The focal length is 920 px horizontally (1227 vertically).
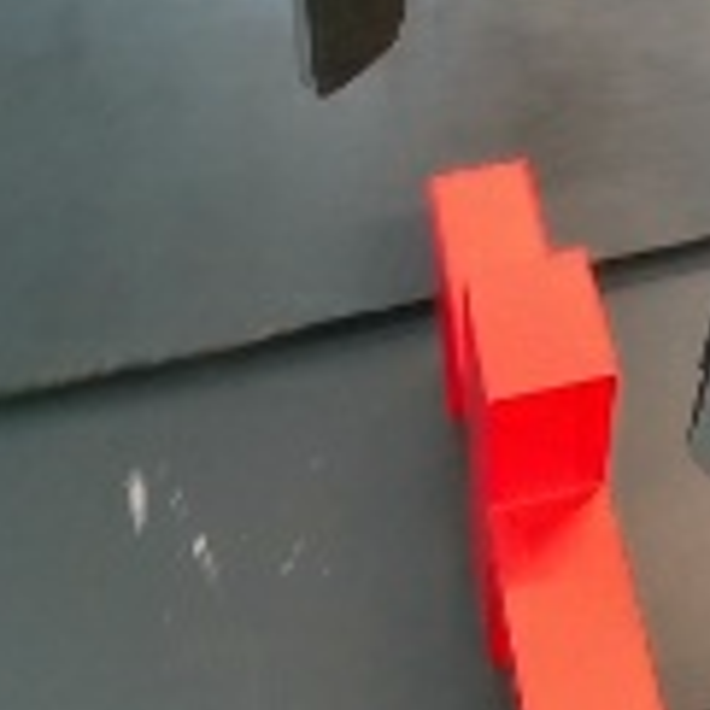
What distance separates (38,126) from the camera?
0.336 metres

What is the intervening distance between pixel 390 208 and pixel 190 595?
4.85 inches

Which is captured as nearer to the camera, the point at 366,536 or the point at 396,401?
the point at 366,536

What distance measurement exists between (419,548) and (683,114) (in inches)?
6.20

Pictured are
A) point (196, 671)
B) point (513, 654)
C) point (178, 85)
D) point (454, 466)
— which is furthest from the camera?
point (178, 85)

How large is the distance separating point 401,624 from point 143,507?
9.6 centimetres

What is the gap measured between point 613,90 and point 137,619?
21.6 cm

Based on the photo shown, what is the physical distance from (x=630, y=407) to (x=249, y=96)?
15.9cm

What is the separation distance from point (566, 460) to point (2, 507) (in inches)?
8.04

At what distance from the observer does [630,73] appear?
0.333 meters

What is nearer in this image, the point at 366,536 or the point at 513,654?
the point at 513,654

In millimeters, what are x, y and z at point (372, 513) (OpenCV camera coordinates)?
(6, 40, 309)

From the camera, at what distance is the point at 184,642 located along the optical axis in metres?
0.295

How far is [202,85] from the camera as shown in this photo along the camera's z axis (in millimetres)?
335

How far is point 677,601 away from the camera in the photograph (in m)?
0.279

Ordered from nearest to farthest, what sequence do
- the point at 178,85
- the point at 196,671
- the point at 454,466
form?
the point at 196,671, the point at 454,466, the point at 178,85

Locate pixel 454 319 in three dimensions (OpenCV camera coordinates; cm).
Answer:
(3.0, -0.8, 27.1)

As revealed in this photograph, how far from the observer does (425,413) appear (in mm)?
326

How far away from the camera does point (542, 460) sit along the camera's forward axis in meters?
0.216

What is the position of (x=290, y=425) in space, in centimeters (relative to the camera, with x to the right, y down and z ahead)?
(-2.2, 1.9, 33.1)

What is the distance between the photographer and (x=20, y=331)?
0.341 metres

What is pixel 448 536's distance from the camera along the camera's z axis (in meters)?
0.301

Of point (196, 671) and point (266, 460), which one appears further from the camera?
point (266, 460)
